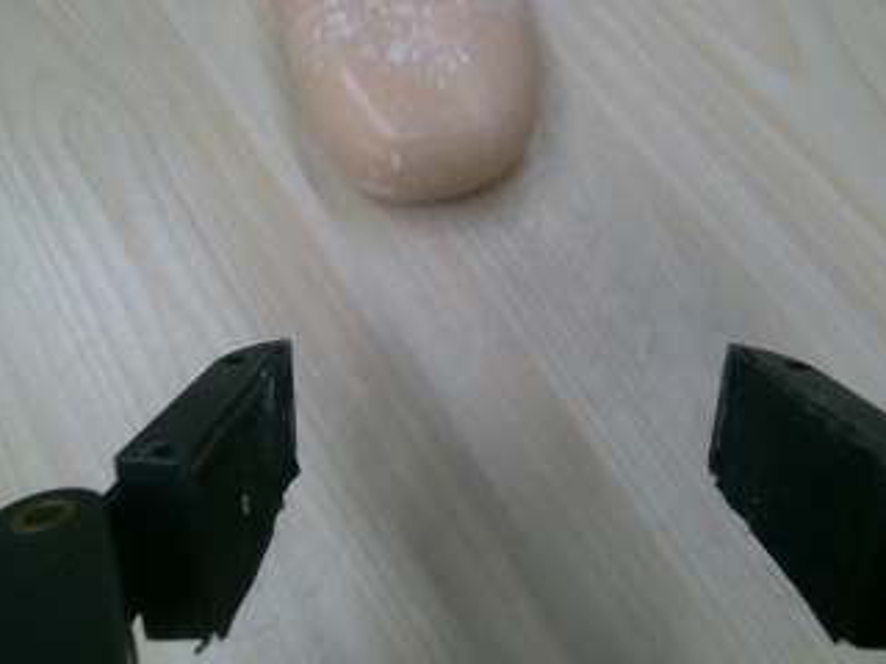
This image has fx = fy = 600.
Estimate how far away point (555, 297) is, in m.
0.145
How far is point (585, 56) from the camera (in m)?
0.157
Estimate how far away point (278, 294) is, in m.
0.145
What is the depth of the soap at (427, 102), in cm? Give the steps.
Physical size: about 5.4 cm
Edges: (297, 102), (535, 102)
Apparent size = 535 - 297 = 238 px
Depth = focal length * physical size / apparent size = 600 * 5.4 / 238 = 13.6 cm
